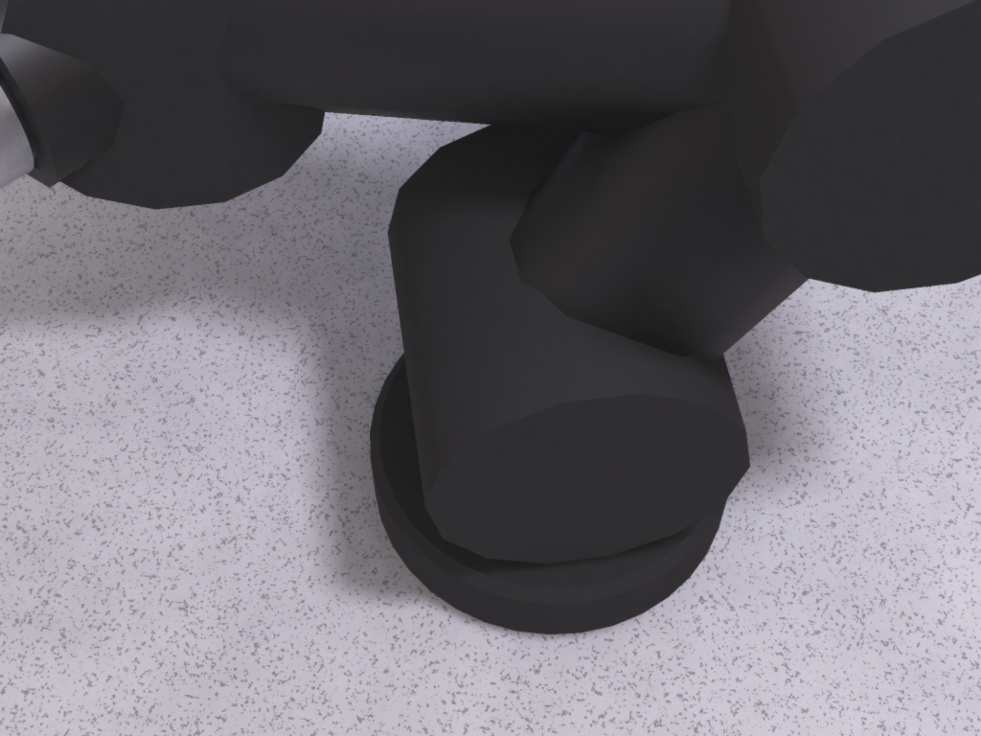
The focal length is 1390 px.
Which one's further back, point x=141, y=325 or point x=298, y=7?
Point x=141, y=325
What's the camera depth reading for point x=305, y=555?
537 millimeters
distance camera point x=347, y=658
513 millimeters
Straight-line distance, point x=298, y=7 to point x=347, y=658?
238 millimeters
Which has the larger distance to the camera, point x=512, y=277 or point x=145, y=637?
Point x=145, y=637
